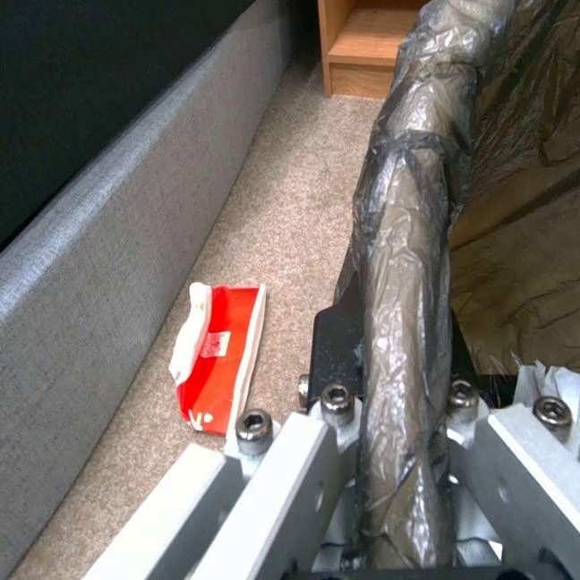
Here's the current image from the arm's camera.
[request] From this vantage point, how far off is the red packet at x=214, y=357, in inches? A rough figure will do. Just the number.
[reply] 21
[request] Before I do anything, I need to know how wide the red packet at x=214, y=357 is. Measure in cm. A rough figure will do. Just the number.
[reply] 10
